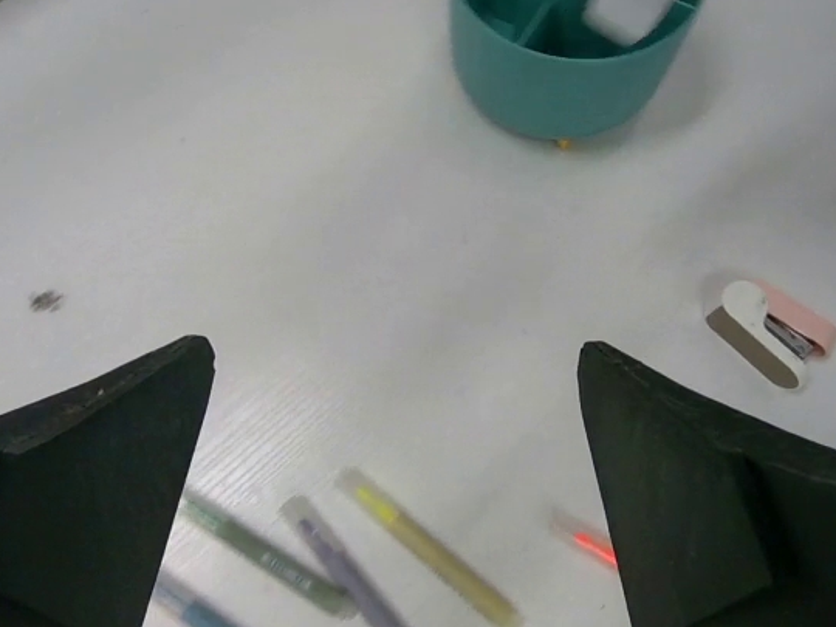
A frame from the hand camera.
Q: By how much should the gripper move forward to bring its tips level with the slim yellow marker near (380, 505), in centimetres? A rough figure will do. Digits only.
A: 3
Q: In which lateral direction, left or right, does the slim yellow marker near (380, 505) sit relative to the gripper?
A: left
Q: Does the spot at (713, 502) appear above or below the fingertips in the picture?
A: below
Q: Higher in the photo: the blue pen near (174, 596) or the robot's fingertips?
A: the robot's fingertips
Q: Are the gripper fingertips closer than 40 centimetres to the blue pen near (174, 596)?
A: yes
